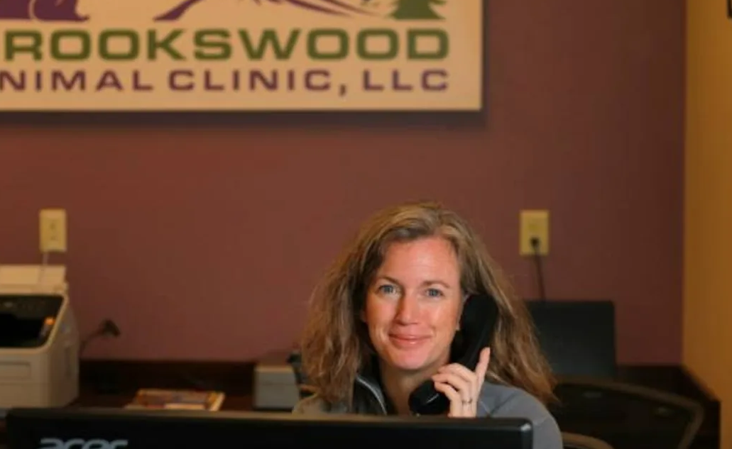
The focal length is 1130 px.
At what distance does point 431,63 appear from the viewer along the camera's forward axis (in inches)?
119

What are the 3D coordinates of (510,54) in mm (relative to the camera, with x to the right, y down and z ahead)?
(395, -468, 3093)

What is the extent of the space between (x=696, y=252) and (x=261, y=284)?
1179mm

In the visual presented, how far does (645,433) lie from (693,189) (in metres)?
0.98

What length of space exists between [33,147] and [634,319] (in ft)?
5.72

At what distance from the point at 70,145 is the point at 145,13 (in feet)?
1.42

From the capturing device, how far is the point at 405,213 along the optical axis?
1.77m

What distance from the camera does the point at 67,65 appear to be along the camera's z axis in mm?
3062

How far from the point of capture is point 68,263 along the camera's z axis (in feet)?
10.4

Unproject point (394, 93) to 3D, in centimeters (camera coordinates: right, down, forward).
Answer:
(8, -36, 304)

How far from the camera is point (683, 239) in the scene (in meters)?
3.11

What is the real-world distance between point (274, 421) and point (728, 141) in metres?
1.87

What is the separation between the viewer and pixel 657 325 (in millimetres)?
3141

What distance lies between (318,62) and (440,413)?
62.8 inches

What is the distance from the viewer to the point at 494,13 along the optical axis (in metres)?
3.08

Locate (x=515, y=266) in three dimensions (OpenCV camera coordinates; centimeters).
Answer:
(41, 12, 314)

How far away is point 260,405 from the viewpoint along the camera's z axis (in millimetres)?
2877

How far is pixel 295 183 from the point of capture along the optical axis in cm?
315
